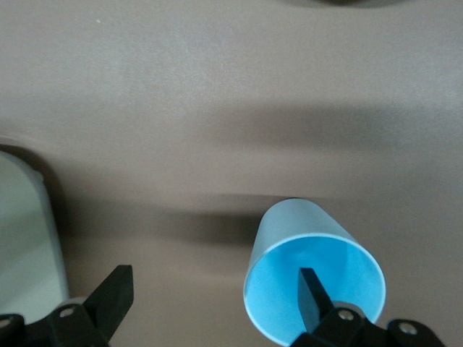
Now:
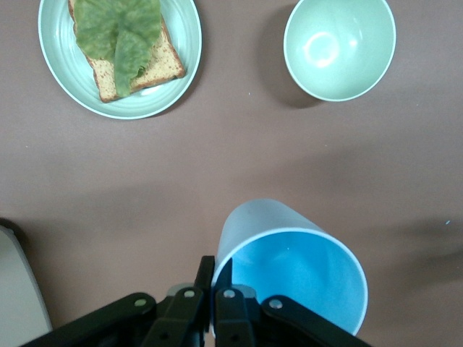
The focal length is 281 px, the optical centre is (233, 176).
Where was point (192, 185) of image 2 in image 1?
[389, 165]
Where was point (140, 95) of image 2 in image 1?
out of view
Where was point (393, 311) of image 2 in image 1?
out of view
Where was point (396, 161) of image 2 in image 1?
out of view
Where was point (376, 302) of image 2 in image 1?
out of view
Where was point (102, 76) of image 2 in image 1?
out of view
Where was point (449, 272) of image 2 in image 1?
out of view
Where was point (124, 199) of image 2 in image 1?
[252, 163]
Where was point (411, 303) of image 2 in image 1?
out of view
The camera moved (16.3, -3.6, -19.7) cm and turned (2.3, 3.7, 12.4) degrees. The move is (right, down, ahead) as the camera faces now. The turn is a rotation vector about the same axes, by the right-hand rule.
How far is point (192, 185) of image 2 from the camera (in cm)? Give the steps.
In image 1: (389, 165)
Lens distortion: small
Without the rotation = (389, 165) rotated by (-2.3, -3.7, -12.4) degrees = (361, 146)
Shift in x = 361 - 192 = 169 px
Pixels from centre = 361 - 233 = 128 px
Depth = (focal length × move right - pixels from centre × move ahead) / shift = (281 × 16.3 - 128 × (-19.7)) / 169 = (4580.3 - (-2521.6)) / 169 = 7101.9 / 169 = 42.0 cm
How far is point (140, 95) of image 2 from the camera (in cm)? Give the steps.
In image 1: out of view, so can't triangulate
Estimated depth ≈ 37.9 cm
